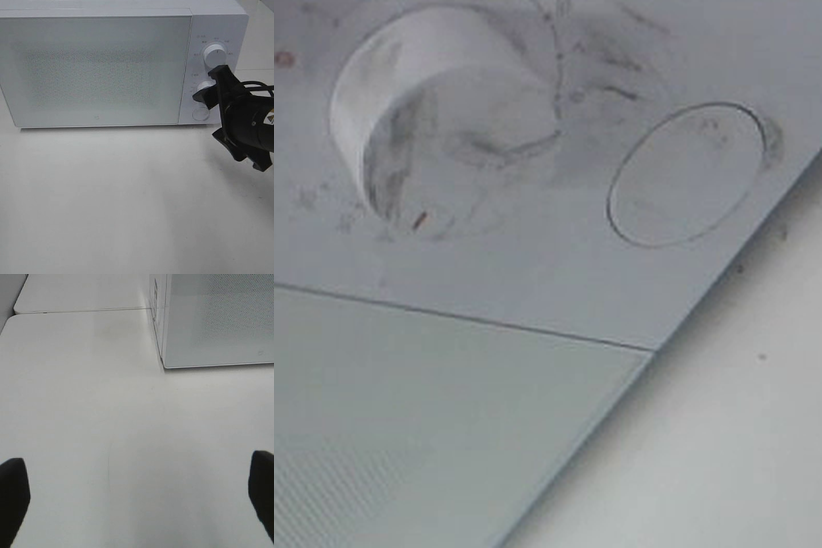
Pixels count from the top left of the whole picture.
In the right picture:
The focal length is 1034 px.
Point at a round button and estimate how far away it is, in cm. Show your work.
Location: (688, 171)
Edges: (624, 237), (749, 113)
Span in pixels = √((749 − 624)² + (237 − 113)²) = 176 px
True span ≈ 3.5 cm
Depth = focal length × true span ÷ span in pixels = 1034 × 3.5 ÷ 176 = 20.6 cm
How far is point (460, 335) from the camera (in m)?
0.230
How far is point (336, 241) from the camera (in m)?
0.198
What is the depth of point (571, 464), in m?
0.311
